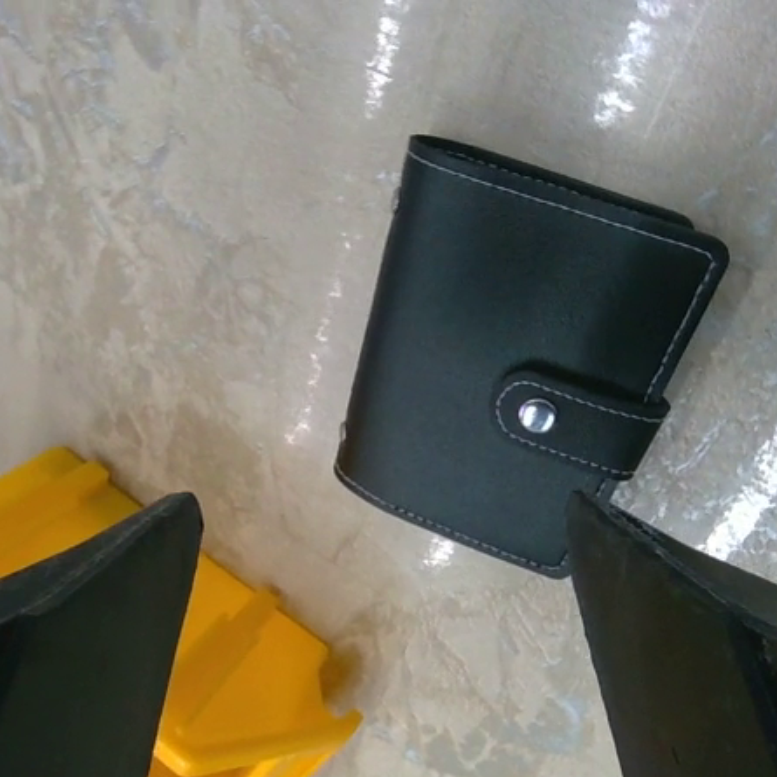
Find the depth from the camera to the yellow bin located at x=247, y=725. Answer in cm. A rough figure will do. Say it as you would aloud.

Twenty-three centimetres.

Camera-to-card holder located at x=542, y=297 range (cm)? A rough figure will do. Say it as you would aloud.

Sixteen centimetres.

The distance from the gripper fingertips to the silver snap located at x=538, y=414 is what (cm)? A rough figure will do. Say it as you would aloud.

Five centimetres.

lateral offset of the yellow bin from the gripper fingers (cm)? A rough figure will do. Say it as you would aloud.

Left five centimetres.

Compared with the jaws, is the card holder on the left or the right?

Right.

